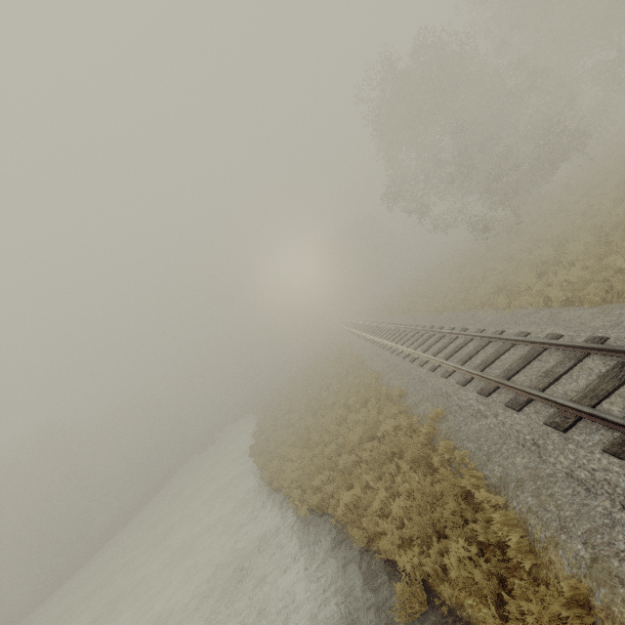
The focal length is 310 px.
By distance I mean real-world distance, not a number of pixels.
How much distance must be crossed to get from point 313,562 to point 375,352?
46.5ft

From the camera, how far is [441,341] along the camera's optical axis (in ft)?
45.1

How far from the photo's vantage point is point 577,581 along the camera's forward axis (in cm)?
376

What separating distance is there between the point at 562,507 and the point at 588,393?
7.48 ft

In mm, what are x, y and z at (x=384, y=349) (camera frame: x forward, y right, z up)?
(19922, 4576, -2335)

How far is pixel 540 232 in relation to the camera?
738 inches

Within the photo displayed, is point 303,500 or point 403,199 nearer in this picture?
point 303,500

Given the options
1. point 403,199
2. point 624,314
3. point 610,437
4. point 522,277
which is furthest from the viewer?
point 403,199

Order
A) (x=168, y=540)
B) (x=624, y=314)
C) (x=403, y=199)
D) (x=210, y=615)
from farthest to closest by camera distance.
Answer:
(x=403, y=199) → (x=168, y=540) → (x=210, y=615) → (x=624, y=314)

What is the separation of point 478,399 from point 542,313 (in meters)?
4.21

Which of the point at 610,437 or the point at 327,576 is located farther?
the point at 327,576

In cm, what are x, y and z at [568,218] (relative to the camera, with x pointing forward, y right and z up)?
(1773, 1455, 535)

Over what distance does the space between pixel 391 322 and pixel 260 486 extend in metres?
16.0

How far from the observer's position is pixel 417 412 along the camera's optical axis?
1023 cm

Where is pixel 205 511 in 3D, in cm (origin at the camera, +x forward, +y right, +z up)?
(2042, -699, -1299)

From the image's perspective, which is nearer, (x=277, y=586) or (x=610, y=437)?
(x=610, y=437)

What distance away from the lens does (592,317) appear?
26.1 ft

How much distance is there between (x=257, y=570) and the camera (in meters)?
10.1
